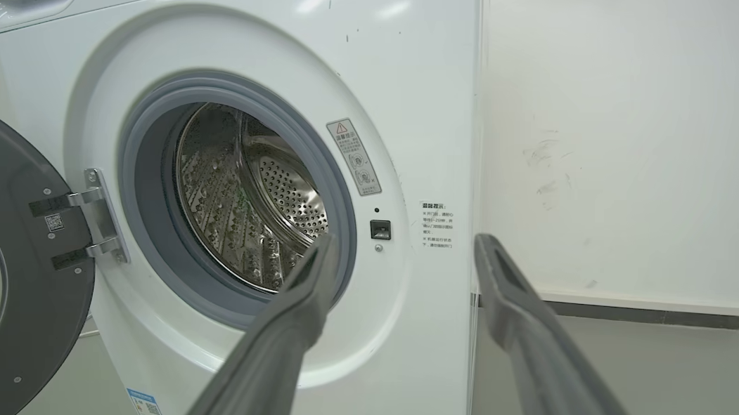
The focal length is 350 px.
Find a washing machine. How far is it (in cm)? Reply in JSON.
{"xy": [247, 106], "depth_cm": 36.3}
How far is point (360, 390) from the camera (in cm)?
45.1
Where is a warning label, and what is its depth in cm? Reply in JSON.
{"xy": [341, 128], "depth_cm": 35.0}
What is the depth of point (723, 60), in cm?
70.7
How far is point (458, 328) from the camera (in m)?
0.378
